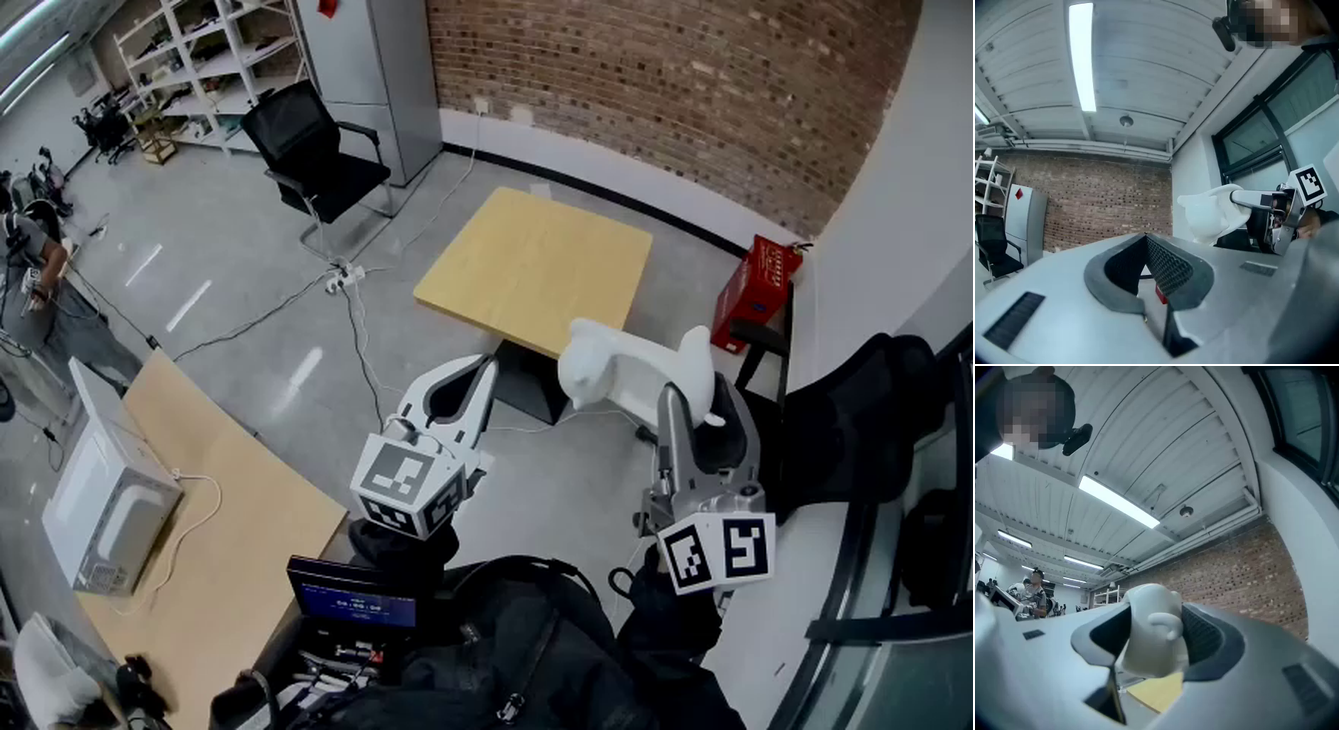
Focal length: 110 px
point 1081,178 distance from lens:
1.78 meters
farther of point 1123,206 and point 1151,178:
point 1151,178
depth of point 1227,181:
1.41 meters
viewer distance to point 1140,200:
2.08 meters
